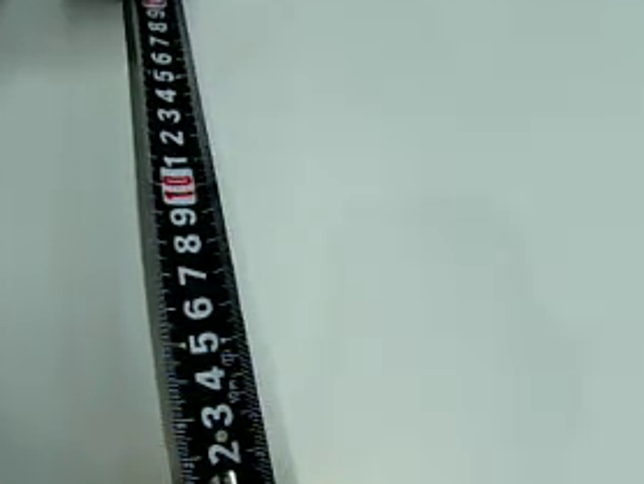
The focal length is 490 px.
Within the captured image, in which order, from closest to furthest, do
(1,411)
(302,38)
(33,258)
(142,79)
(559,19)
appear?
(1,411), (33,258), (142,79), (302,38), (559,19)

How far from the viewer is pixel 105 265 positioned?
14.3 centimetres

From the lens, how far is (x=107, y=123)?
0.539 ft

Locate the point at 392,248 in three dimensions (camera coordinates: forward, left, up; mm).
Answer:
(161, -23, -2)

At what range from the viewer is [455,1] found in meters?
0.22

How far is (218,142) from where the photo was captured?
0.544 feet

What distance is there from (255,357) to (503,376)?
81 millimetres

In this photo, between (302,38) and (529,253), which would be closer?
(529,253)

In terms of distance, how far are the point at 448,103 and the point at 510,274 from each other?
0.07 m

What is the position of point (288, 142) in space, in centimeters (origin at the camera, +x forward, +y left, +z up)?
(17.0, 1.1, 3.5)

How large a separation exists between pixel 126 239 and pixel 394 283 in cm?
8.7

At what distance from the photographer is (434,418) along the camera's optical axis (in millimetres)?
142

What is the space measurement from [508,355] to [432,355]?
28 millimetres

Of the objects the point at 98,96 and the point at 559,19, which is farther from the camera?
the point at 559,19

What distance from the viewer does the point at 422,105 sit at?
0.612ft

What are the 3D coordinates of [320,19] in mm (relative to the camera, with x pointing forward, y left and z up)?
(198, -2, 96)

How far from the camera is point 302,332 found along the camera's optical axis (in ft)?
0.48

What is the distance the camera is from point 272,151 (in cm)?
16.8

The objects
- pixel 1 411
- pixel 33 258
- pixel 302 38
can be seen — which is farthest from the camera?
pixel 302 38

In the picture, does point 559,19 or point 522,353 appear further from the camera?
point 559,19

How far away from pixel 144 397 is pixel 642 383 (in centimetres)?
18.2

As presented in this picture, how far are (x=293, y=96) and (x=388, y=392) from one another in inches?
4.35

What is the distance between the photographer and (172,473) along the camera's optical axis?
123 mm
